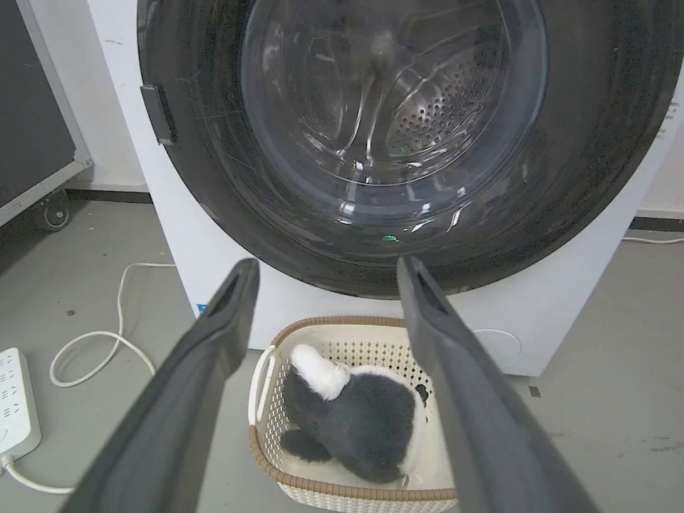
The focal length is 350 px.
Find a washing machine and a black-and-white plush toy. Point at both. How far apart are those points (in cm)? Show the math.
Washing machine: pixel (366, 130), depth ≈ 41.4 cm
Black-and-white plush toy: pixel (354, 405), depth ≈ 46.2 cm
Gap across the image ≈ 35.0 cm
Depth gap = 46.2 − 41.4 = 4.8 cm
Total distance = √(gap across the image² + depth gap²) = √(35.0² + 4.8²) = 35.3 cm
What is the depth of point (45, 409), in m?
0.595
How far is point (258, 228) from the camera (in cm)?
43.2
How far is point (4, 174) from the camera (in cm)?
83.1
